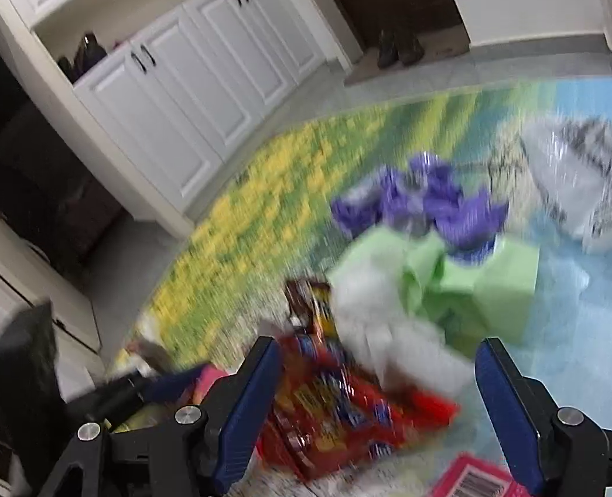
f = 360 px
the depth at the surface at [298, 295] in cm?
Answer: 20.7 cm
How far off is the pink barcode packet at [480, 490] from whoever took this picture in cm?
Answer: 9.9 cm
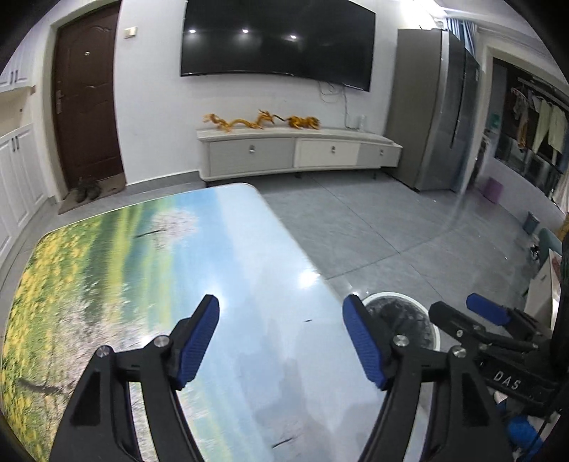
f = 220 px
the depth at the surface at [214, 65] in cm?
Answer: 103.5 cm
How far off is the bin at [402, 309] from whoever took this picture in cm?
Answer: 48.6 cm
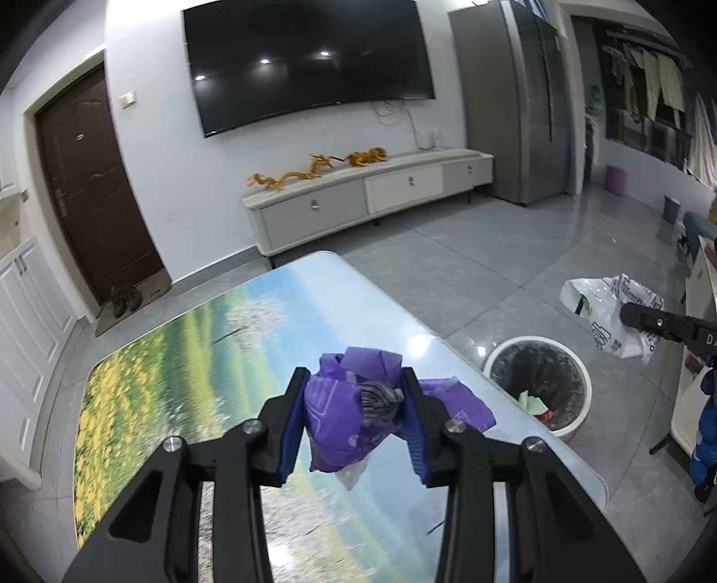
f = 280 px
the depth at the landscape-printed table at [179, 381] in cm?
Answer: 31.8 cm
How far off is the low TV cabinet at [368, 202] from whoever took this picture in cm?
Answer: 151.5 cm
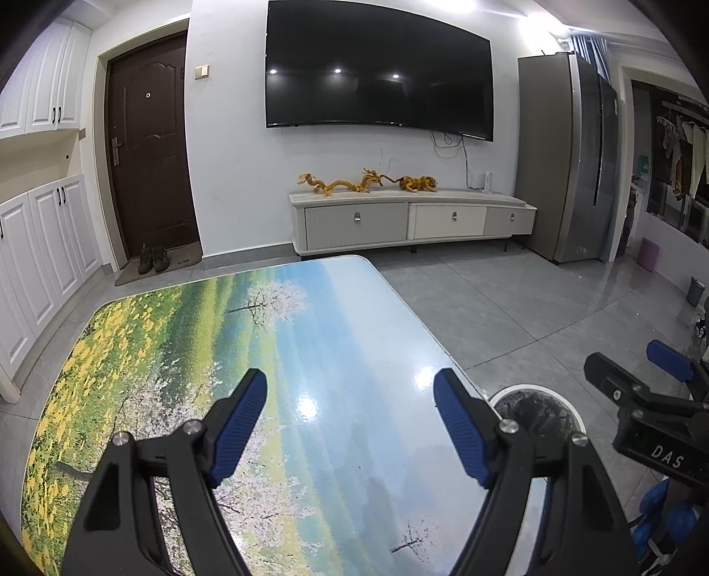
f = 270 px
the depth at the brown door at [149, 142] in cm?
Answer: 149.2 cm
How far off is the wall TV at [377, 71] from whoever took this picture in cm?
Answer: 118.0 cm
